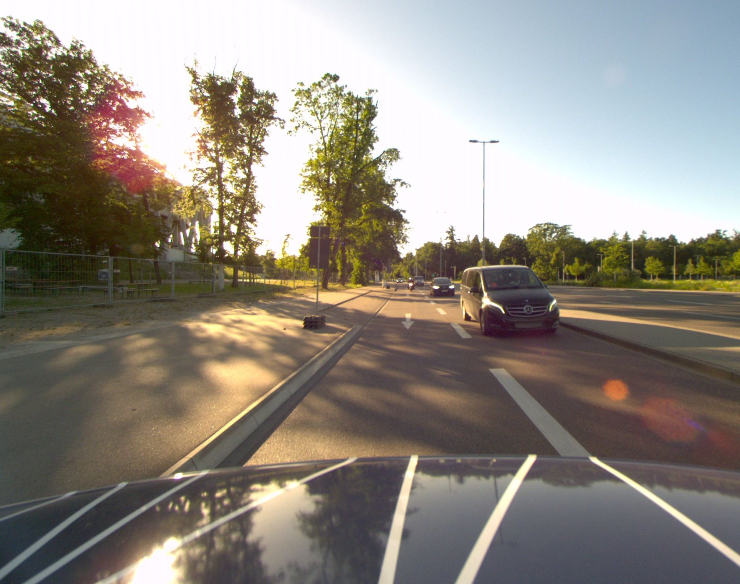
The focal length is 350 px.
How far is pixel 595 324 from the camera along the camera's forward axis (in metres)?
9.55

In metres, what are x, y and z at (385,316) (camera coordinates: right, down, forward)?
(0.87, 1.09, 16.07)

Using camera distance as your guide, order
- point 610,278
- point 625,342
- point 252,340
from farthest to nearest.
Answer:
point 610,278 → point 252,340 → point 625,342

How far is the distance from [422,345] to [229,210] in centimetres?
2704

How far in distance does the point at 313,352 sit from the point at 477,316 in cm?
458

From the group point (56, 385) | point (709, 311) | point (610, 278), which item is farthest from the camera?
point (610, 278)

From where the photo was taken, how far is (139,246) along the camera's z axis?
26.9 meters

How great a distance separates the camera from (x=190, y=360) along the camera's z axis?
7028 mm

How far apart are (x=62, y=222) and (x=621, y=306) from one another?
36.1 m

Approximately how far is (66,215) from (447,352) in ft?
101

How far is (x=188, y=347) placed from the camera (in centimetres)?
823

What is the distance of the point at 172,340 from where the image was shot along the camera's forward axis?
9.10 meters

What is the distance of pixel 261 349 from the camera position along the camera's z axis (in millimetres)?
7892

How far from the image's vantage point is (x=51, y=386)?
553 centimetres

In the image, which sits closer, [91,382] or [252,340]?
[91,382]

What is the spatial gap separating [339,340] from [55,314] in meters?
11.0

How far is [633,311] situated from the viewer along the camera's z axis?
1331 centimetres

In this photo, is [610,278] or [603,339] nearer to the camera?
[603,339]

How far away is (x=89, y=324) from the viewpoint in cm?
1139

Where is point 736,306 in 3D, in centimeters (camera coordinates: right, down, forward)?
(1696, 71, 1395)

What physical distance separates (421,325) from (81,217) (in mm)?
26415

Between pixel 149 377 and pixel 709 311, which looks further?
pixel 709 311

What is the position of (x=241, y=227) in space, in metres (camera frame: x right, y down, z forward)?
(-10.68, -5.58, 31.58)
